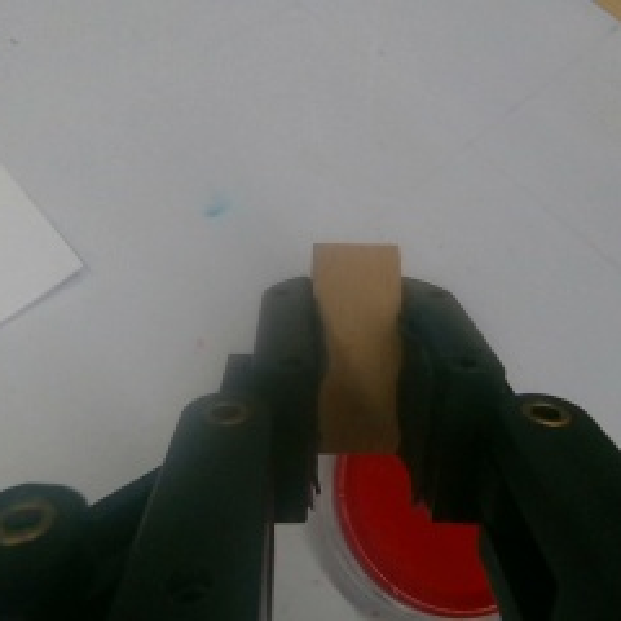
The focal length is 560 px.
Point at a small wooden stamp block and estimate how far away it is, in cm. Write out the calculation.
Pixel: (355, 345)
Edges: (357, 244), (357, 451)
Size in pixels = 451 − 244 = 207 px
Real size ≈ 4.1 cm
Distance from the camera = focal length × real size ÷ size in pixels = 560 × 4.1 ÷ 207 = 11.1 cm
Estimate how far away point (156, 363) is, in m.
0.200
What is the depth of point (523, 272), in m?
0.239
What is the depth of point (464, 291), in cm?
23.1
